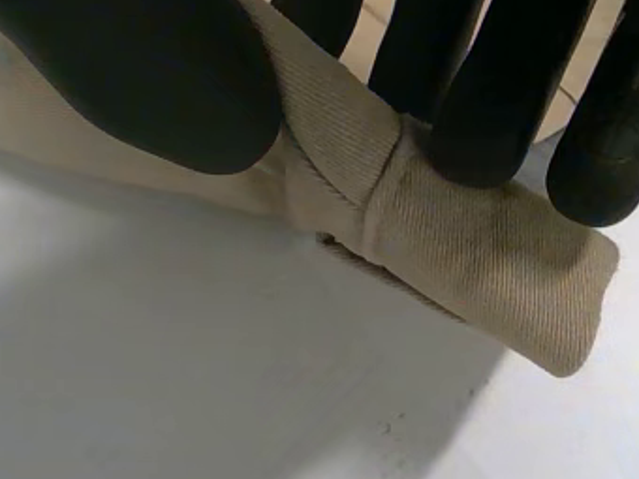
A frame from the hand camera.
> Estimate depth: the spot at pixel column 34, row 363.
Along the camera's viewing axis, the spot at pixel column 34, row 363 is 5.7 inches out.
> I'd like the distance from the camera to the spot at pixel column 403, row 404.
The picture puts the spot at pixel column 403, row 404 at a depth of 7.2 inches.
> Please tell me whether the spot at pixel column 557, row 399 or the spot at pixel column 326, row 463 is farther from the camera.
When the spot at pixel column 557, row 399 and the spot at pixel column 326, row 463 are compared by camera distance, the farther is the spot at pixel column 557, row 399.
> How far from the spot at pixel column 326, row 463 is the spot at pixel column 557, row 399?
A string stretched from the spot at pixel column 557, row 399 to the spot at pixel column 326, row 463 would measure 3.4 inches.
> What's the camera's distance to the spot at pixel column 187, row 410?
Seen from the camera, the spot at pixel column 187, row 410 lies at a depth of 6.0 inches.
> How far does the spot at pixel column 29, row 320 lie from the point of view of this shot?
From where the picture was taken, the spot at pixel column 29, row 320 is about 5.8 inches away.
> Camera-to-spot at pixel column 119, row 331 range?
The depth at the spot at pixel column 119, row 331 is 6.2 inches.
